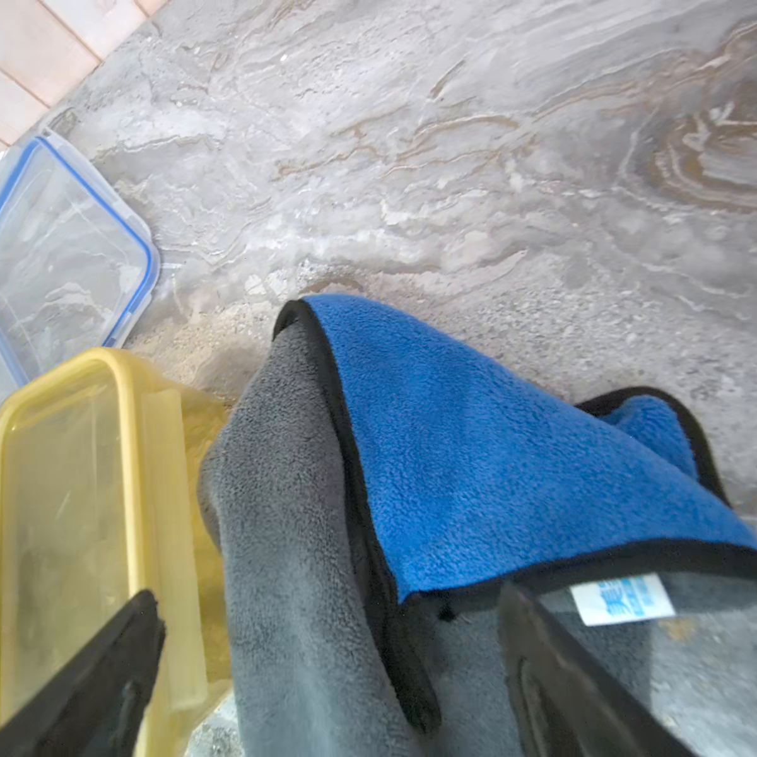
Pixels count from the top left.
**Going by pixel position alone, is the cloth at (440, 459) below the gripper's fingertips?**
no

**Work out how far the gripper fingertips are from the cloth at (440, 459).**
3.5 in

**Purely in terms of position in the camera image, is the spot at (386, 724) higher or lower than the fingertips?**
lower

